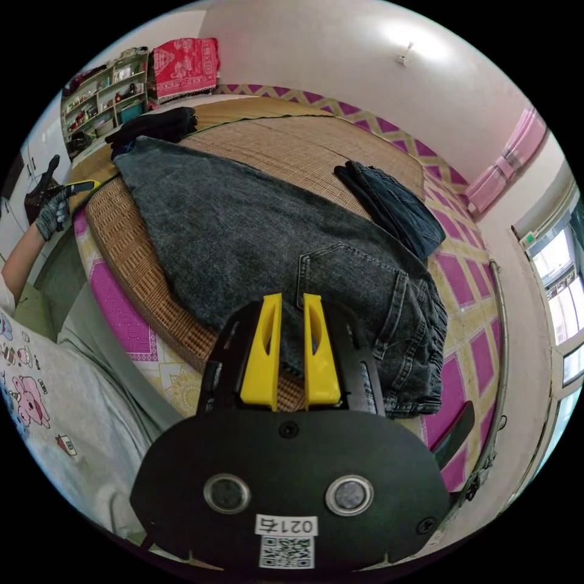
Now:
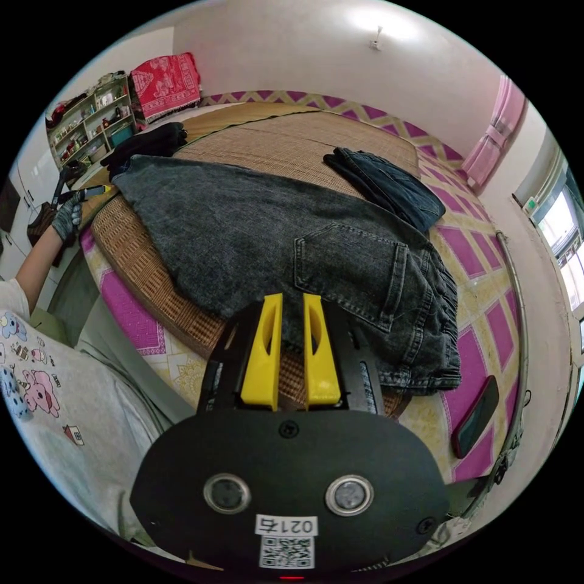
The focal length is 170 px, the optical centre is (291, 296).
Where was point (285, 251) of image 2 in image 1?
[289, 267]
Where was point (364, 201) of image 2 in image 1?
[371, 223]
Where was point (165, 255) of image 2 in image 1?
[162, 255]
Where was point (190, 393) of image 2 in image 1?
[182, 404]
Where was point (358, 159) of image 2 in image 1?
[369, 175]
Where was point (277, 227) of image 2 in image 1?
[283, 240]
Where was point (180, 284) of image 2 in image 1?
[178, 292]
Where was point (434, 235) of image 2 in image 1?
[431, 262]
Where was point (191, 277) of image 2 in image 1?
[190, 286]
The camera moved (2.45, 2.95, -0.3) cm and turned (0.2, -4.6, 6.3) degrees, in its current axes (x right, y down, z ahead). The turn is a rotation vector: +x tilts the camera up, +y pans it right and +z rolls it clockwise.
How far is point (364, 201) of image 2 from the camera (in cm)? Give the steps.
Same point in image 1: (371, 223)
Lens distortion: too large to triangulate
Estimated depth ≈ 32.4 cm
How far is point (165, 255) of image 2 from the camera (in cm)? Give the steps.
Same point in image 1: (162, 255)
Lens distortion: too large to triangulate
Estimated depth ≈ 26.1 cm
